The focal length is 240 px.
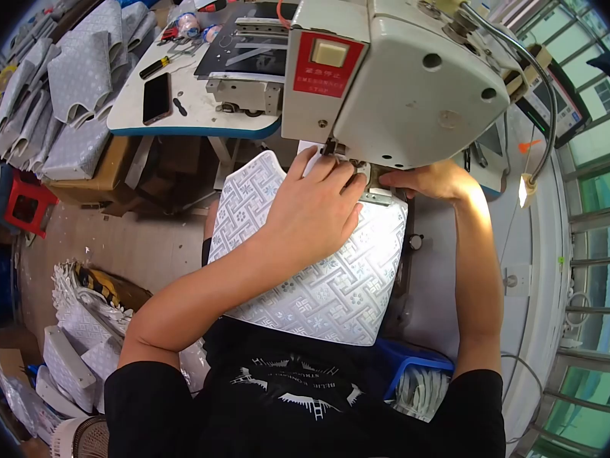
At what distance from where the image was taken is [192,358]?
3.011 feet

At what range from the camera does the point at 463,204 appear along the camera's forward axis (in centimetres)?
25.2

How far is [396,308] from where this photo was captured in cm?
102.5

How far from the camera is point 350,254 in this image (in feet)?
1.041

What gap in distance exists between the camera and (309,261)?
0.259 meters

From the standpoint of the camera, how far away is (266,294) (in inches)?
12.45

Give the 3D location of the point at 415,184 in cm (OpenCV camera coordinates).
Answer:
(14.5, -6.0, 28.5)

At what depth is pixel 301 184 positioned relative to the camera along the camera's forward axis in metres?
0.265

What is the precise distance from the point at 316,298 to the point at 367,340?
98mm

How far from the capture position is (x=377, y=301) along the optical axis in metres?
0.313

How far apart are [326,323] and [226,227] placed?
0.209 meters

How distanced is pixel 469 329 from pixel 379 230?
0.703ft

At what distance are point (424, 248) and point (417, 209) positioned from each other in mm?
230

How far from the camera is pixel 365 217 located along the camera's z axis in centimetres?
32.7

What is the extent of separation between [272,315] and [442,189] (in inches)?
11.26

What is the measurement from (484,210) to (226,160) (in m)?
0.988

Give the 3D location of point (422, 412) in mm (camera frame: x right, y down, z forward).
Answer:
(294, 463, 410)

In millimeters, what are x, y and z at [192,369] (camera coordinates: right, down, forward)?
(-563, 687, 921)
